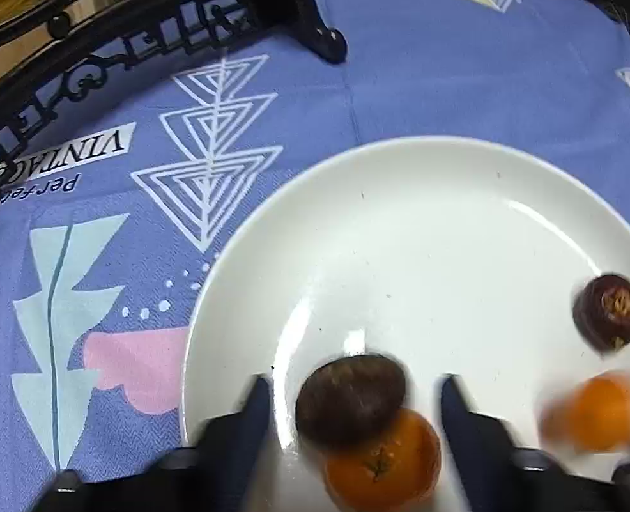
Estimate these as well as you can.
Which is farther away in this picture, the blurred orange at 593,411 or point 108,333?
That would be point 108,333.
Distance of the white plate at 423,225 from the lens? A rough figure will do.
About 20 cm from the camera.
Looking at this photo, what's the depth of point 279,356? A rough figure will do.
Depth: 17 cm.
